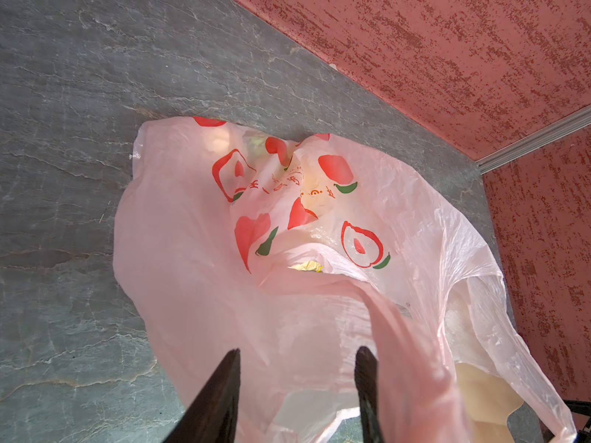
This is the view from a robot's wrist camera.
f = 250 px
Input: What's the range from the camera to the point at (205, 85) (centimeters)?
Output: That's 38.6 centimeters.
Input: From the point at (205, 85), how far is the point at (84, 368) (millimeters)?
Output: approx 362 millimeters
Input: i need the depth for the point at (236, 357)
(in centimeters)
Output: That's 9.0 centimeters.
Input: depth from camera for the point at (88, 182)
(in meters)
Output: It's roughly 0.273 meters from the lens.
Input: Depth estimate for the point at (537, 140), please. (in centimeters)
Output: I'd say 72.1 centimeters.
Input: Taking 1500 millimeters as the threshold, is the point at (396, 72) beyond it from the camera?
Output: Nope.
